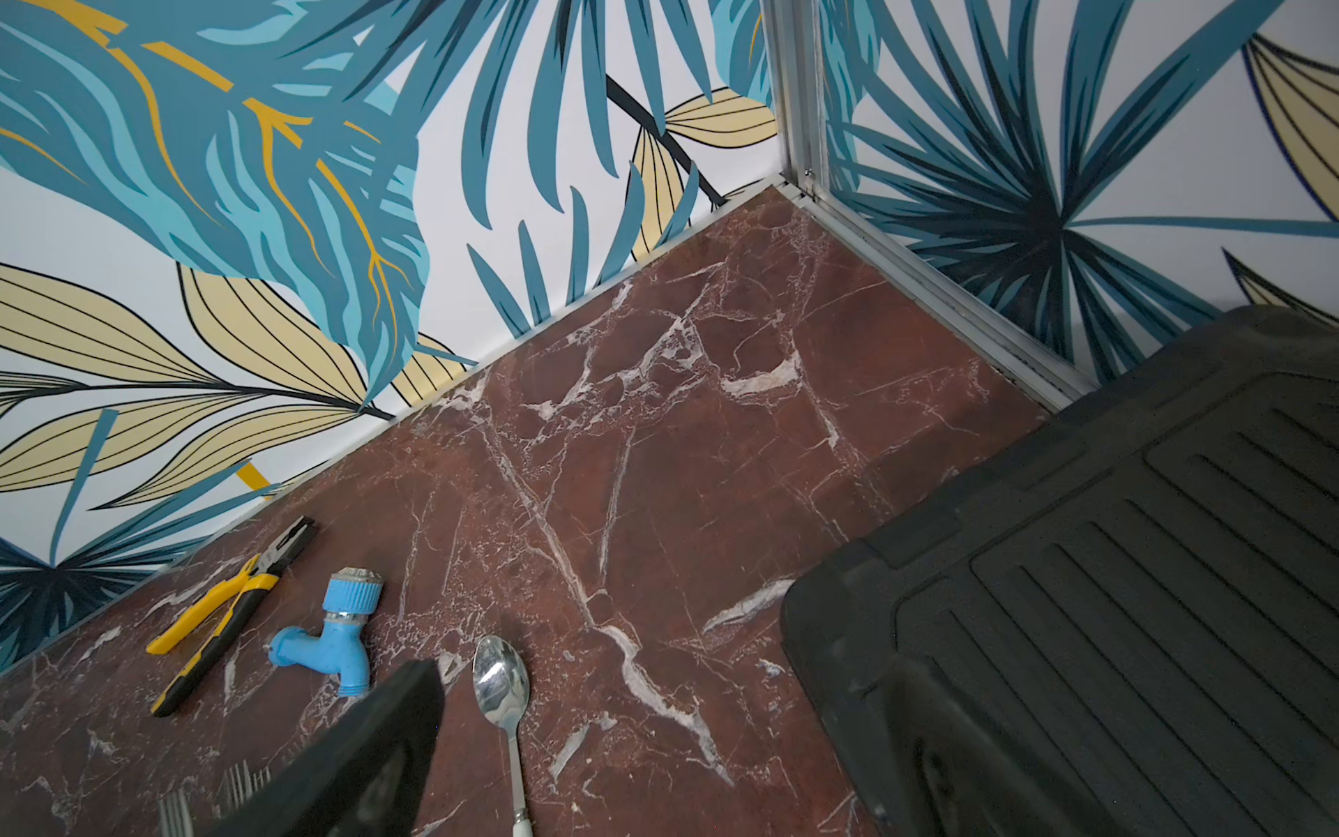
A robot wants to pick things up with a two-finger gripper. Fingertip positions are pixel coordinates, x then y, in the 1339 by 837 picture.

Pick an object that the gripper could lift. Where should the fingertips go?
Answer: [[473, 705], [540, 654]]

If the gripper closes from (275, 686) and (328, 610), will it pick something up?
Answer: Yes

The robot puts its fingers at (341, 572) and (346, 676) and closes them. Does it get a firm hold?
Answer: No

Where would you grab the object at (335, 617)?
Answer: [[319, 688], [375, 562]]

